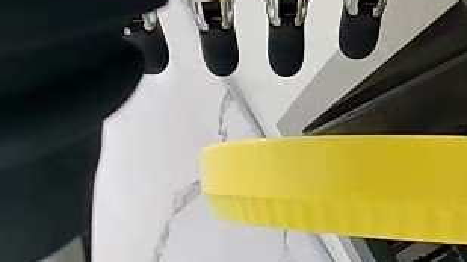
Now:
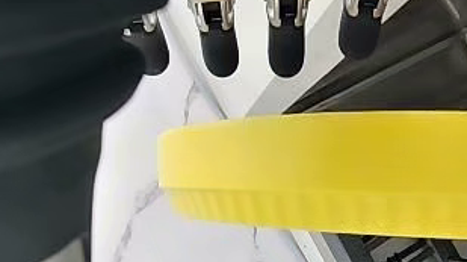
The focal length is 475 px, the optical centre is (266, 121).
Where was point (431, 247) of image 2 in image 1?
[456, 252]
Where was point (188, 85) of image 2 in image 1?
[222, 93]
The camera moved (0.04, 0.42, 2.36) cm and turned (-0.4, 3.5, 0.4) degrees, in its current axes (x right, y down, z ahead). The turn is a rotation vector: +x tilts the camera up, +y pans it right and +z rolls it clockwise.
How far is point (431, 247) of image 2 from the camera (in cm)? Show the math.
Match in image 1: (456, 252)
Lens distortion: small
Without the rotation = (456, 252) rotated by (0.4, -3.5, -0.4) degrees = (424, 244)
Shift in x = 424 - 431 = -7 px, too small to triangulate
Depth by eye ≈ 37.2 cm
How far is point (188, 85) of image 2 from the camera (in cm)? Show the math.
Match in image 1: (222, 93)
Lens distortion: small
Without the rotation = (222, 93) rotated by (0.4, -3.5, -0.4) degrees = (192, 90)
Shift in y = 90 - 85 = 5 px, too small to triangulate
Depth by eye ≈ 51.6 cm
